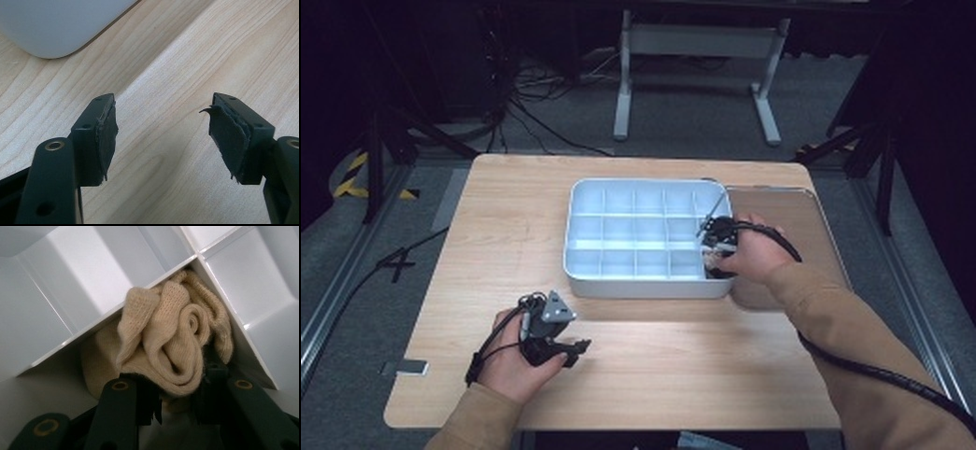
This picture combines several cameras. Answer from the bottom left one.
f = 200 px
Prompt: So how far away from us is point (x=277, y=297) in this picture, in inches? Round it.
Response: 5 in

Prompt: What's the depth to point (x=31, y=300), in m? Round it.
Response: 0.11 m

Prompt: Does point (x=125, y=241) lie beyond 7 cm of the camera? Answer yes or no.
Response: yes

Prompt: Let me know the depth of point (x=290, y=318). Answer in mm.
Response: 127 mm

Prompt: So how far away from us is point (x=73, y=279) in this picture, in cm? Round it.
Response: 12 cm

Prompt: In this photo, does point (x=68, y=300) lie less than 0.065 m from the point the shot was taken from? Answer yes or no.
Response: no

